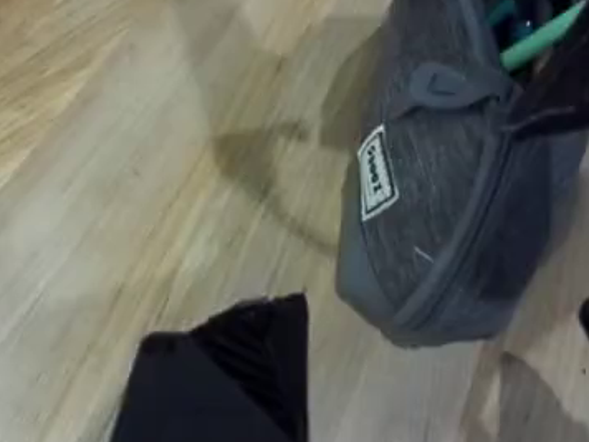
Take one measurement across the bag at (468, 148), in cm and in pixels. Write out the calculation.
Actual size: about 12.0 cm
Edges: (421, 344), (495, 42)
Size in the image = sqrt((495 - 421)^2 + (344 - 42)^2) = 311 px
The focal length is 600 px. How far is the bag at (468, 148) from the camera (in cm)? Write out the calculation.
Depth = focal length * actual size / size in the image = 600 * 12.0 / 311 = 23.2 cm
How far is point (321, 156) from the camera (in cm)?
30.2
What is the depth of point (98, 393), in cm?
24.0
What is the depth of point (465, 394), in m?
0.26
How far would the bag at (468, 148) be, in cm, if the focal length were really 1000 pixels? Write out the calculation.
Depth = focal length * actual size / size in the image = 1000 * 12.0 / 311 = 38.6 cm
